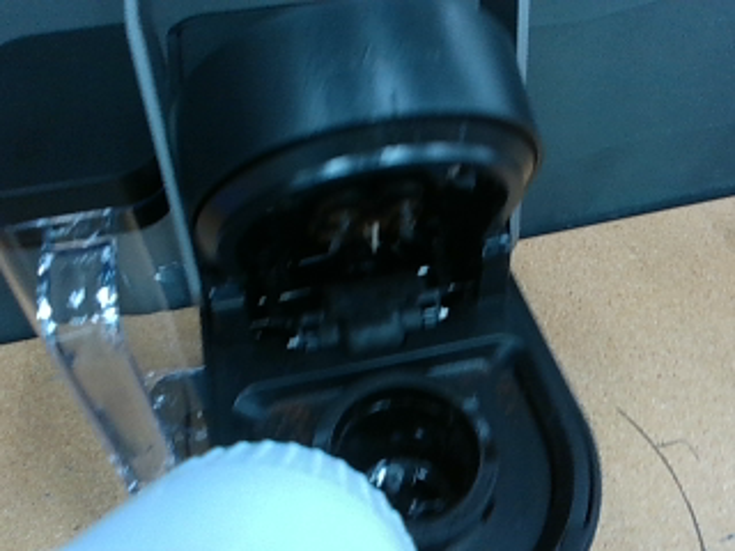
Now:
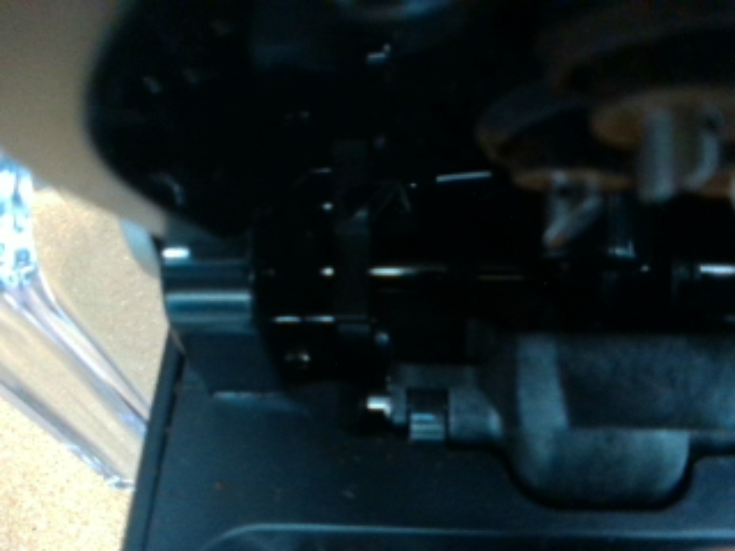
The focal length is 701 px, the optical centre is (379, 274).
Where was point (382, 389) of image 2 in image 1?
[293, 337]
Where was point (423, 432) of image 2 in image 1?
[311, 348]
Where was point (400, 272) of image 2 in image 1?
[292, 296]
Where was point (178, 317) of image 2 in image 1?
[216, 313]
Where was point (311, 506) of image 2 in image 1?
[274, 376]
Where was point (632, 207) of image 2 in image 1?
[371, 253]
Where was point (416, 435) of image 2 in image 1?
[309, 347]
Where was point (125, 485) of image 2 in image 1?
[139, 490]
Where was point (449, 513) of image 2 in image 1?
[325, 368]
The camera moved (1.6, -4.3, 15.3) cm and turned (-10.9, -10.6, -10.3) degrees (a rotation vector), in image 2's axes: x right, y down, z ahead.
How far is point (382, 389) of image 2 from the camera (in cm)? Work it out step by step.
In image 1: (293, 337)
Lens distortion: small
Without the rotation = (293, 337) rotated by (10.9, 10.6, 10.3) degrees = (425, 199)
Parallax in y = 199 - 389 = -190 px
Pixels from centre = 199 - 274 = -75 px
Depth = (focal length * move down - pixels from centre * move ahead) / parallax = (701 * (-4.3) - (-75) * 15.3) / (-190) = (-3014.3 - (-1147.5)) / (-190) = -1866.8 / (-190) = 9.8 cm
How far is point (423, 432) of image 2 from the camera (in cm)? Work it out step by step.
In image 1: (311, 348)
Lens distortion: small
Without the rotation = (311, 348) rotated by (10.9, 10.6, 10.3) degrees = (441, 213)
Parallax in y = 213 - 432 = -219 px
Pixels from centre = 213 - 274 = -61 px
Depth = (focal length * move down - pixels from centre * move ahead) / parallax = (701 * (-4.3) - (-61) * 15.3) / (-219) = (-3014.3 - (-933.3)) / (-219) = -2081 / (-219) = 9.5 cm
